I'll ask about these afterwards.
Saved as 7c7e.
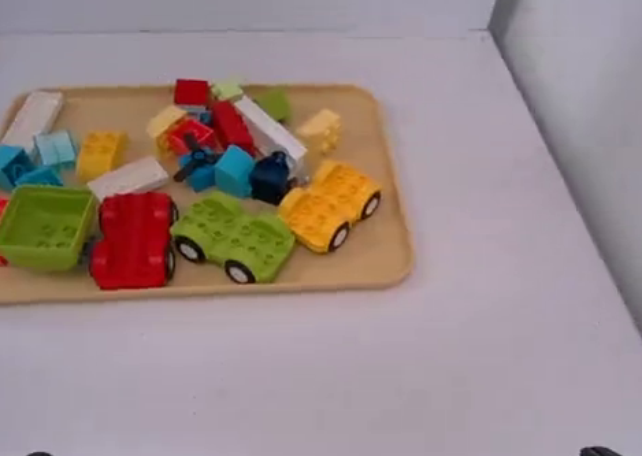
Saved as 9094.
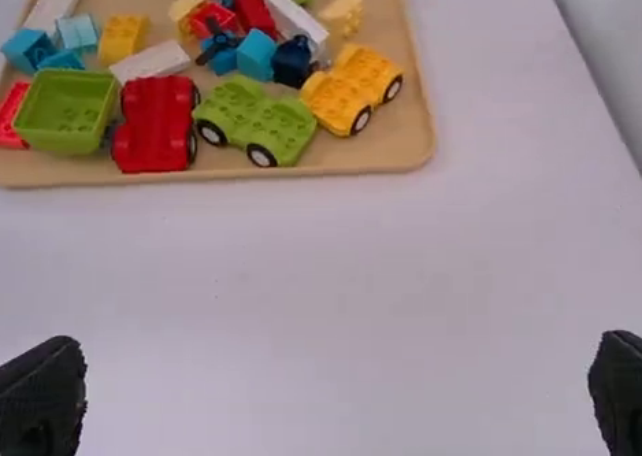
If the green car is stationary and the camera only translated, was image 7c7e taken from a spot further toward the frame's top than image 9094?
yes
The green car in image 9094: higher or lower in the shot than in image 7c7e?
higher
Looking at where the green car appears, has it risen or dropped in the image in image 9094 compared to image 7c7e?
risen
